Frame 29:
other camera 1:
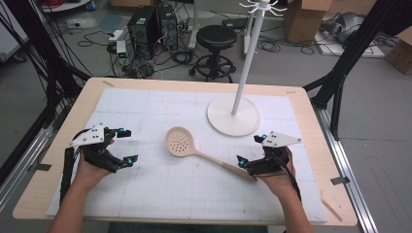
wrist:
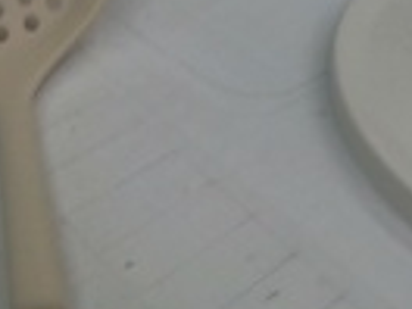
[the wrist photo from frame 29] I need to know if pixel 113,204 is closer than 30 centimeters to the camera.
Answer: Yes
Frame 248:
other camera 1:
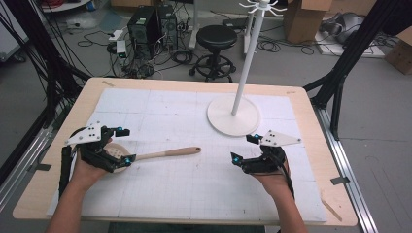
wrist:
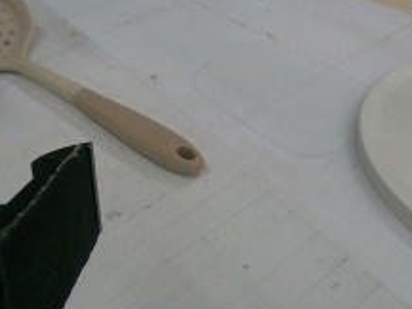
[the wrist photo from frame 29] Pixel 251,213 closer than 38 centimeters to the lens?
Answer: Yes
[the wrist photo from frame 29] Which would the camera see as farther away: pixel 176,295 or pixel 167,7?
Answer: Pixel 167,7, it's more distant.
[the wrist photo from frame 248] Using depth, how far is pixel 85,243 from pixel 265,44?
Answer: That's roughly 31.5 centimeters.
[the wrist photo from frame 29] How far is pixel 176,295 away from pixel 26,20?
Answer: About 14.1 centimeters.
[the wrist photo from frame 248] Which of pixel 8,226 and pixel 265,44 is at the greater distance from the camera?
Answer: Pixel 265,44 is further away.
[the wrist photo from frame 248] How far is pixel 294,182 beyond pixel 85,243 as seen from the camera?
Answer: Around 15.5 centimeters deeper.
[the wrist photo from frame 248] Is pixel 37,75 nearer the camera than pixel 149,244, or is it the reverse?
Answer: Closer: pixel 149,244
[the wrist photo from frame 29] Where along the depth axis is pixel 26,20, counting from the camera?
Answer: 28.0 centimeters.
